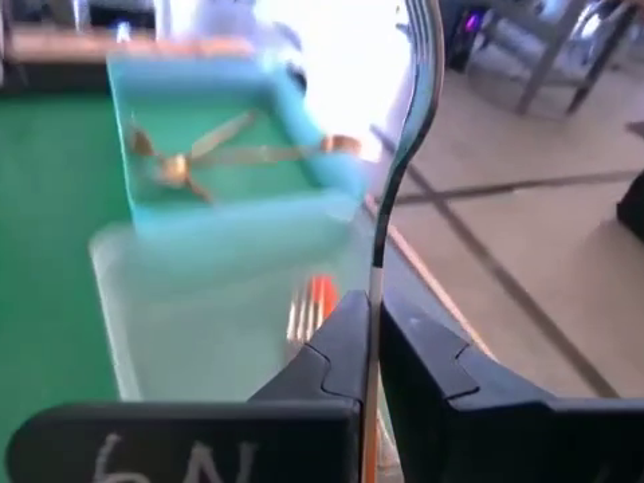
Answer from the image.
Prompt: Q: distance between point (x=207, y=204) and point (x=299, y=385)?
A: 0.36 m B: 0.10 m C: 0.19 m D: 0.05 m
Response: A: 0.36 m

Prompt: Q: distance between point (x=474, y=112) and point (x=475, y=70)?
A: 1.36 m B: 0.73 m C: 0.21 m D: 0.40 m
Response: B: 0.73 m

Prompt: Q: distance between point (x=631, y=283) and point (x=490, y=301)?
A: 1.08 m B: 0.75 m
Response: B: 0.75 m

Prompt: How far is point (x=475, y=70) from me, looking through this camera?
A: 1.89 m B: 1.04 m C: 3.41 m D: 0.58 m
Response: C: 3.41 m

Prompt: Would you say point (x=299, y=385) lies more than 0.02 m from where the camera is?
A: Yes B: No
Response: A: Yes

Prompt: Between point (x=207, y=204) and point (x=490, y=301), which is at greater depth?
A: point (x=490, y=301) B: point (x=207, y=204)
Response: A: point (x=490, y=301)

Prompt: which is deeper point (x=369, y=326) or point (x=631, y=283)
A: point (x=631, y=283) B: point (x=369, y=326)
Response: A: point (x=631, y=283)

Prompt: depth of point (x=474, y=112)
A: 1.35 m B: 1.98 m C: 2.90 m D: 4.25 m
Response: C: 2.90 m

